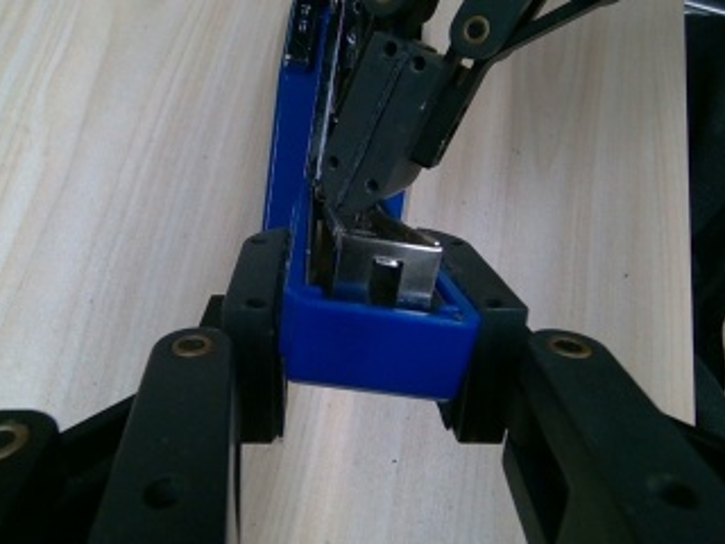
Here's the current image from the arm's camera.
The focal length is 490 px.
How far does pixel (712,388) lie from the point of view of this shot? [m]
~0.216m.
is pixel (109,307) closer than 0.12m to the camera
No.
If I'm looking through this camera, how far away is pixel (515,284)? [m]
~0.194m.
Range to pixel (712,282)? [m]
~0.257m.
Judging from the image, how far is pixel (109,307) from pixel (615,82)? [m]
~0.234m.
